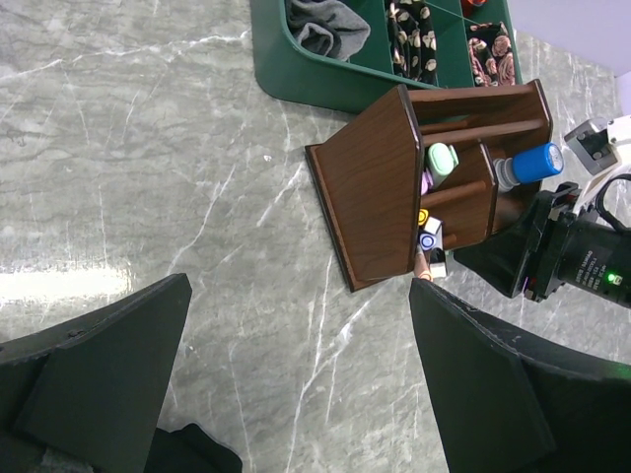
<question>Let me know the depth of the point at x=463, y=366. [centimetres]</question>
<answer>9.5cm, roughly.</answer>
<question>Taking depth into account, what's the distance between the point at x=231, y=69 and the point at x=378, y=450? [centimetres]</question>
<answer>About 38.4cm.</answer>
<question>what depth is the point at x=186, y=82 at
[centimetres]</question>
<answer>Roughly 33.7cm.</answer>
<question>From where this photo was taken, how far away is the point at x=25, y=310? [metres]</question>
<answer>0.253m or so.</answer>
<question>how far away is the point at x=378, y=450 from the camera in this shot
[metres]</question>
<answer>Somewhere near 0.360m.</answer>
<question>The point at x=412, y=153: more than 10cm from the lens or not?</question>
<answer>yes</answer>
